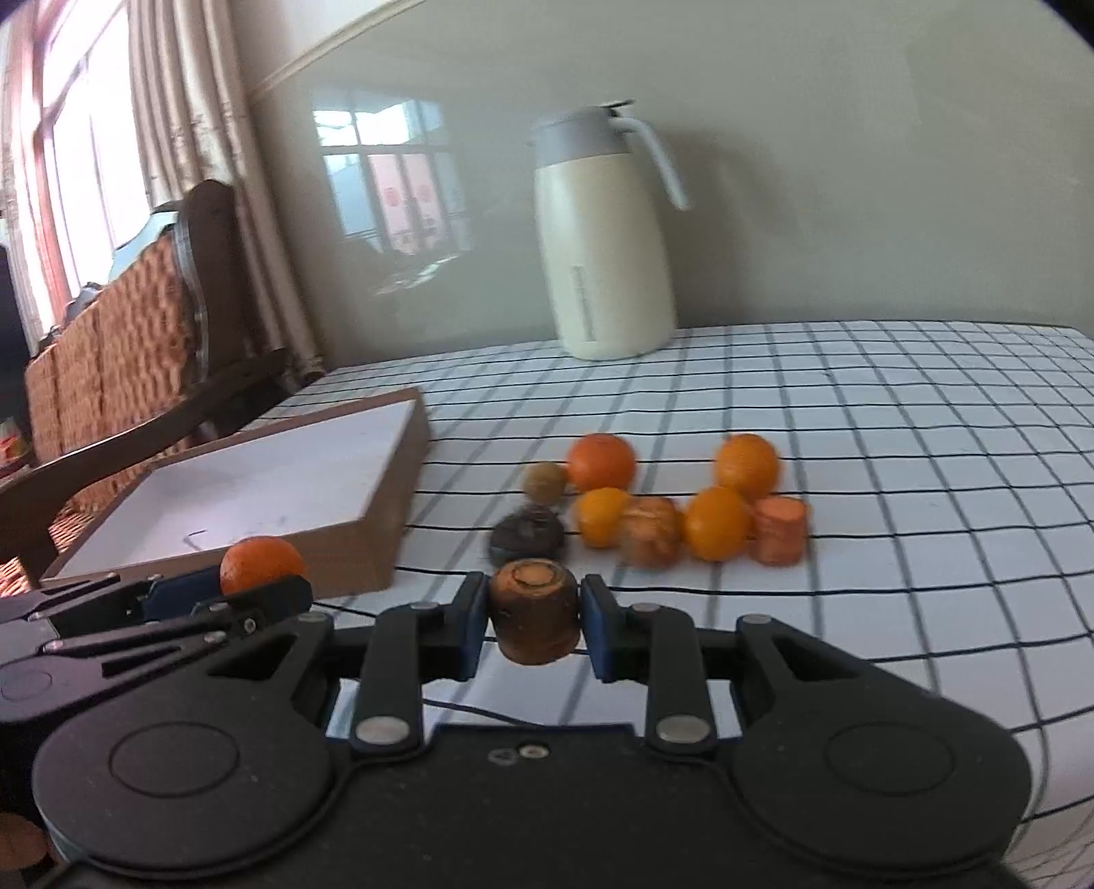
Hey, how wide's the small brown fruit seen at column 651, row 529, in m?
0.029 meters
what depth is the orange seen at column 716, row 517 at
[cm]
22.5 centimeters
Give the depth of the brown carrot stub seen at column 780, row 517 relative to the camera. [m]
0.213 meters
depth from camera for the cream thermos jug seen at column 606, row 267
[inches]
19.0 inches
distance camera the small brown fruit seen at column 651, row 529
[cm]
22.5 centimeters
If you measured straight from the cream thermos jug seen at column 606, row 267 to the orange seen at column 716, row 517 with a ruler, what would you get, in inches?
13.4 inches
